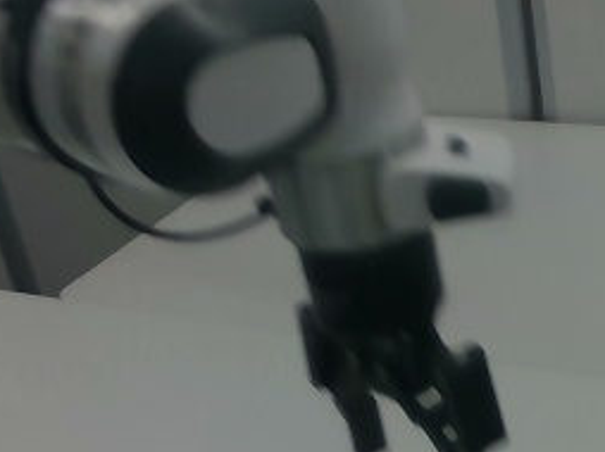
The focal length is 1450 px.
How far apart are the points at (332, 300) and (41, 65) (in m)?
0.187
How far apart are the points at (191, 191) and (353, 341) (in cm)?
18.0
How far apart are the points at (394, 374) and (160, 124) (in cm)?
21.4
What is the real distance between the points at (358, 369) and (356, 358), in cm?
1.5
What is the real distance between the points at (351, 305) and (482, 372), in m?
0.078
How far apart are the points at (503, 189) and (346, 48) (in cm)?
10.5
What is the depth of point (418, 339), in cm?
77.9
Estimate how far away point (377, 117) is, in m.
0.712
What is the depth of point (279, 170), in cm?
72.7
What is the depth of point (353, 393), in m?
0.868
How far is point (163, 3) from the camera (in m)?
0.629
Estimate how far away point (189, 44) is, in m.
0.623
